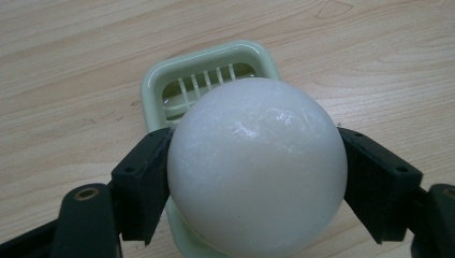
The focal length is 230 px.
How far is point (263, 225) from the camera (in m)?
0.073
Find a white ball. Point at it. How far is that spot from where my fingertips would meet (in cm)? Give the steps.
Where the fingertips would meet: pixel (247, 144), depth ≈ 11.4 cm
White ball: pixel (258, 166), depth ≈ 7.2 cm
Ahead = object depth - fingertip depth = 7.2 - 11.4 = -4.2 cm
Right of the fingertips ≈ 0.0 cm
Down from the fingertips ≈ 0.4 cm
Total distance = √(ahead² + right² + down²) = √((-4.2)² + 0.0² + 0.4²) = 4.2 cm
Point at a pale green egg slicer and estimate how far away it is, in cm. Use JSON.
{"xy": [188, 74], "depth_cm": 15.3}
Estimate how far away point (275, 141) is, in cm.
7.2
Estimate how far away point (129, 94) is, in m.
0.175
